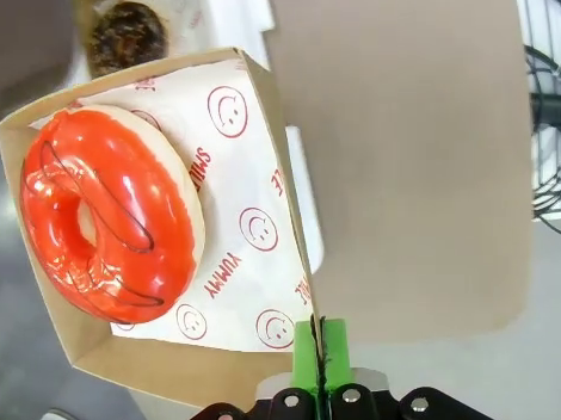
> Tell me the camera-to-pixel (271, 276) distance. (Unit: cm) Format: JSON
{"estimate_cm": 17.3}
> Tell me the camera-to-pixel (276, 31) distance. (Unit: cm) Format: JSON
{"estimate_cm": 41.1}
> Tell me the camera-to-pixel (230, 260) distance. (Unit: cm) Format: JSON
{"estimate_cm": 17.6}
